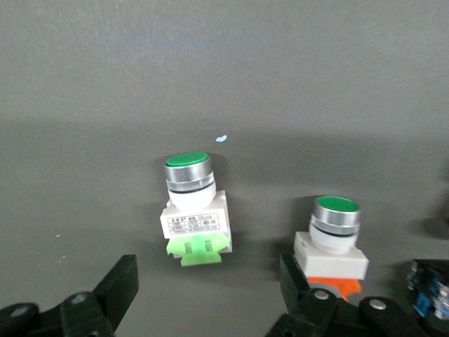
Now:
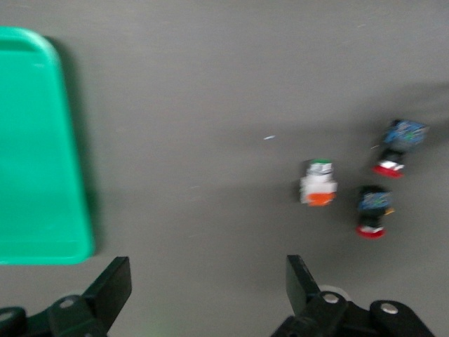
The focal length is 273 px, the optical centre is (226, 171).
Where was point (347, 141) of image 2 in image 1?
[400, 161]
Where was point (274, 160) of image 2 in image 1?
[233, 191]
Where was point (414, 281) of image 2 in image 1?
out of view
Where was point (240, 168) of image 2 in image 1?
[157, 204]
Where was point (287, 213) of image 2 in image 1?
[258, 302]
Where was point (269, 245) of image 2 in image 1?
out of view
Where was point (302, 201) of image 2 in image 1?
hidden
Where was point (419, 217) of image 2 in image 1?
out of view
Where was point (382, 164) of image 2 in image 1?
out of view
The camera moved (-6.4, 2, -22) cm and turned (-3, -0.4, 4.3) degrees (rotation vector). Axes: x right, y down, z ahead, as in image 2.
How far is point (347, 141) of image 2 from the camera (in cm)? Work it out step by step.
Match in image 1: (400, 161)
Lens distortion: small
With the camera's turn undone = (400, 161) rotated by (3, 0.4, -4.3) degrees = (402, 133)
Disparity in x = 402 − 347 = 55 px
Pixels from centre = 402 − 226 = 176 px
Depth = (focal length × move right − pixels from centre × move ahead) ÷ disparity = (273 × (-6.4) − 176 × (-22)) ÷ 55 = (-1747.2 − (-3872)) ÷ 55 = 2124.8 ÷ 55 = 38.6 cm
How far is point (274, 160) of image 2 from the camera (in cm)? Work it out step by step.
Match in image 1: (233, 191)
Lens distortion: small
With the camera's turn undone = (233, 191) rotated by (3, 0.4, -4.3) degrees = (236, 176)
Disparity in x = 236 − 274 = -38 px
Pixels from centre = 236 − 226 = 10 px
Depth = (focal length × move right − pixels from centre × move ahead) ÷ disparity = (273 × (-6.4) − 10 × (-22)) ÷ (-38) = (-1747.2 − (-220)) ÷ (-38) = -1527.2 ÷ (-38) = 40.2 cm
